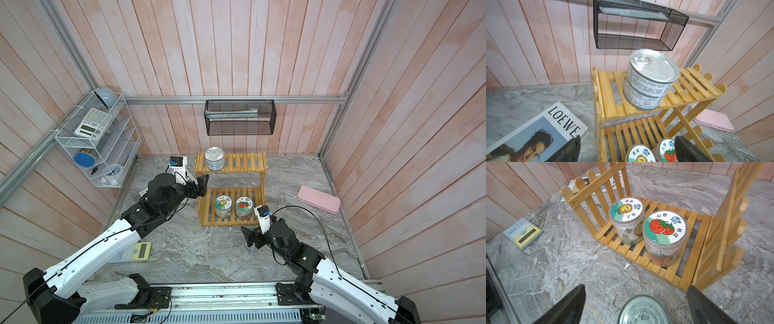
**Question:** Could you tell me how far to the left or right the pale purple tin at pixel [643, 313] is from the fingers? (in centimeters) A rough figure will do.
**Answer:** right 1

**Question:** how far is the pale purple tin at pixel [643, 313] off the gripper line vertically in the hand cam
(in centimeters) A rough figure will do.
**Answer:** down 8

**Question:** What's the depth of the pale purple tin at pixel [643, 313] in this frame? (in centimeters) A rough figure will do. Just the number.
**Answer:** 16

